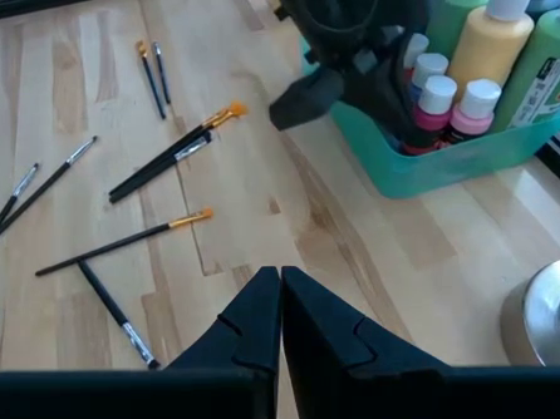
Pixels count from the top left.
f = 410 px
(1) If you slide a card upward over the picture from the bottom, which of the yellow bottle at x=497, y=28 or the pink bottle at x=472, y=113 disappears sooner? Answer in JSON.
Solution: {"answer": "the pink bottle"}
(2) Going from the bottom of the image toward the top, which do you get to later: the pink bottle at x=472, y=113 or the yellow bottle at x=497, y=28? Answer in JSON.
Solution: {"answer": "the yellow bottle"}
